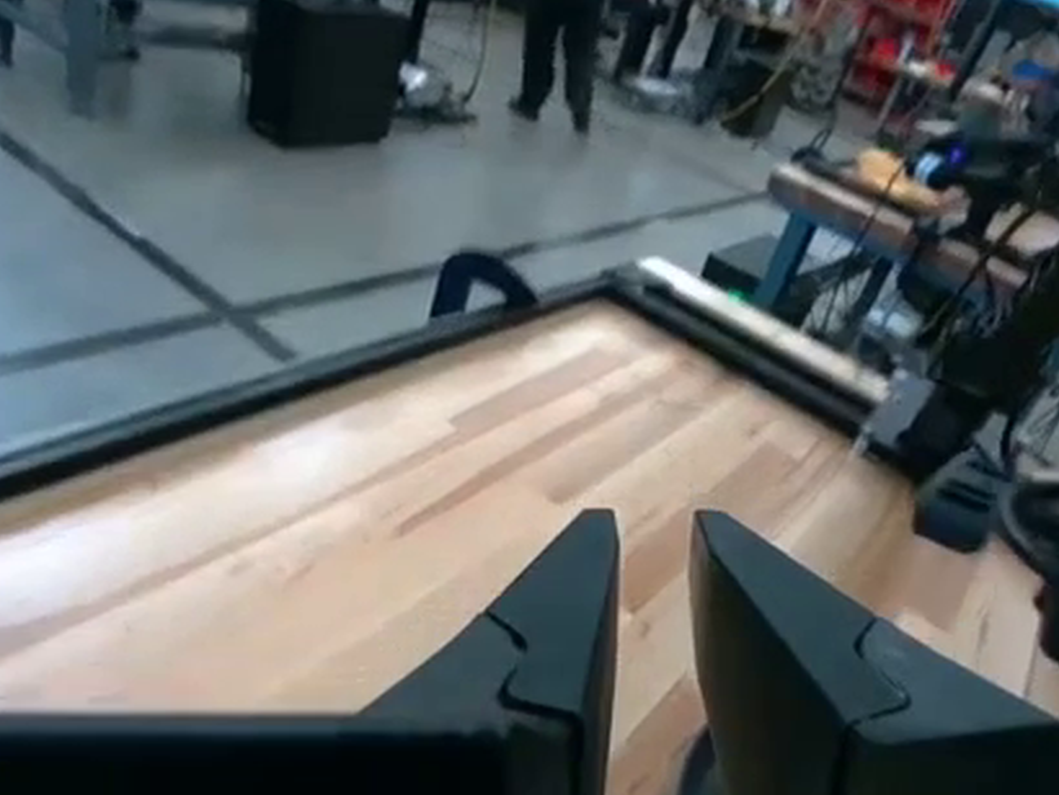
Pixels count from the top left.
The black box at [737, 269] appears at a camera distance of 235.4cm.
